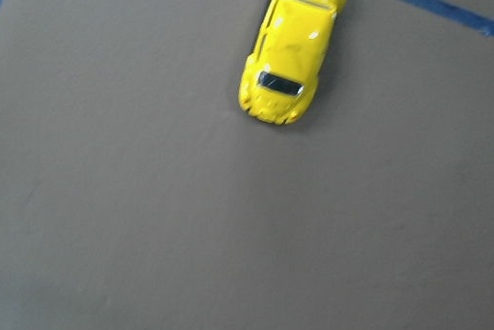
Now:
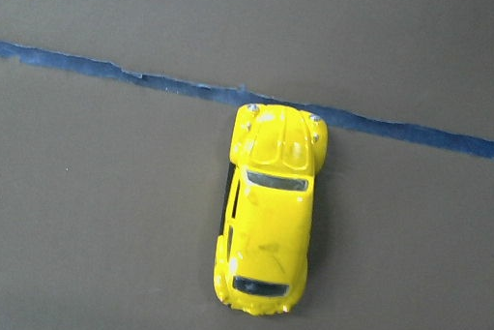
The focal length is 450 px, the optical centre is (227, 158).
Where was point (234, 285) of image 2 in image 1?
[258, 82]
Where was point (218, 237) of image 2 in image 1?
[249, 56]
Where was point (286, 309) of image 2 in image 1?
[294, 115]
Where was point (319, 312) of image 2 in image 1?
[319, 132]
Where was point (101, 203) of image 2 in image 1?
[156, 16]
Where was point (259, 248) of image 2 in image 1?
[285, 47]
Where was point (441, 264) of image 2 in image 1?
[423, 110]
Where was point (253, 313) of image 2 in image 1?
[266, 117]
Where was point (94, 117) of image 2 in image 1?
out of view
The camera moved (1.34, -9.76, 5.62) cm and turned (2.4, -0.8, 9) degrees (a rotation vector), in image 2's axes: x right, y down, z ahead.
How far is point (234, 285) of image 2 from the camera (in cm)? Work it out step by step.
In image 1: (258, 82)
Lens distortion: small
Without the rotation = (258, 82) rotated by (-2.4, 0.8, -9) degrees = (253, 97)
Disparity in y = 97 - 285 = -188 px
Pixels from centre = 97 - 158 = -61 px
Depth = (focal length * move down - pixels from centre * move ahead) / disparity = (450 * (-9.76) - (-61) * 5.62) / (-188) = (-4392 - (-342.82)) / (-188) = -4049.18 / (-188) = 21.5 cm
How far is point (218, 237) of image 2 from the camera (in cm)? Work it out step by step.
In image 1: (249, 56)
Lens distortion: small
Without the rotation = (249, 56) rotated by (-2.4, 0.8, -9) degrees = (240, 73)
Disparity in y = 73 - 237 = -164 px
Pixels from centre = 73 - 158 = -85 px
Depth = (focal length * move down - pixels from centre * move ahead) / disparity = (450 * (-9.76) - (-85) * 5.62) / (-164) = (-4392 - (-477.7)) / (-164) = -3914.3 / (-164) = 23.9 cm
